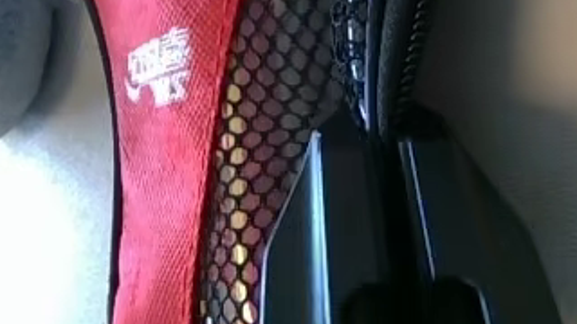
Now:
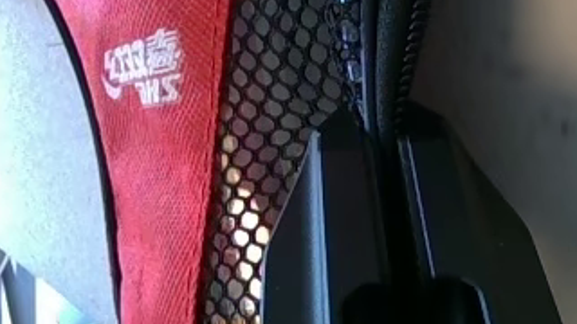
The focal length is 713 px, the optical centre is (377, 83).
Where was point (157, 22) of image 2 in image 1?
[172, 20]
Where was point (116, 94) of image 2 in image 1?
[135, 95]
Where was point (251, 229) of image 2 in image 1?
[244, 230]
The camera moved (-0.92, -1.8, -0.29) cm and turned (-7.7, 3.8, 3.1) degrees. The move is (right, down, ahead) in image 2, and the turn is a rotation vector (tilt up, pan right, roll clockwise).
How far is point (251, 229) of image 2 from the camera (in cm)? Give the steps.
Same point in image 1: (244, 230)
Lens distortion: small
Corrected for the turn = (244, 230) rotated by (7.7, -3.8, -3.1) degrees = (203, 142)
Disparity in y = 142 - 229 = -87 px
Pixels from centre = 142 - 83 = 59 px
Depth = (focal length * move down - pixels from centre * move ahead) / disparity = (713 * (-1.8) - 59 * (-0.29)) / (-87) = (-1283.4 - (-17.11)) / (-87) = -1266.29 / (-87) = 14.6 cm
